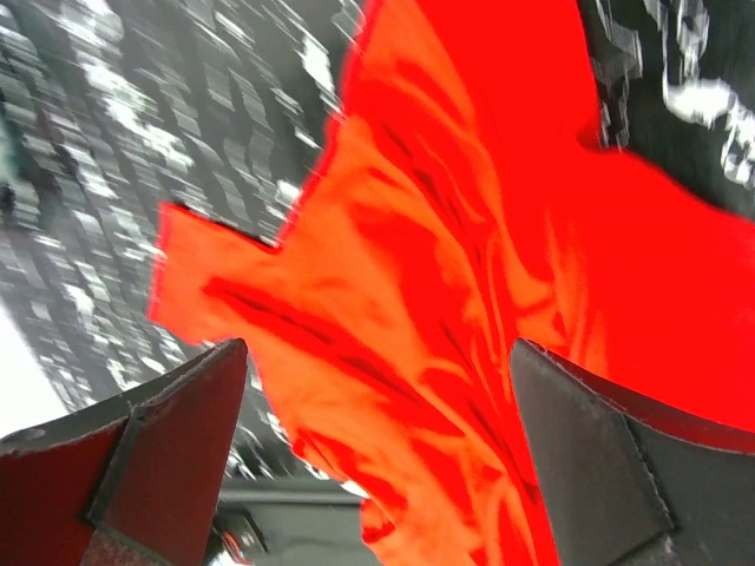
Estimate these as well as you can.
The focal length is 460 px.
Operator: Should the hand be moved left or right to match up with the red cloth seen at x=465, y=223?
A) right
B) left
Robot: A
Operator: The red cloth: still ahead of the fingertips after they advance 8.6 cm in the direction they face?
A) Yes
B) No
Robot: A
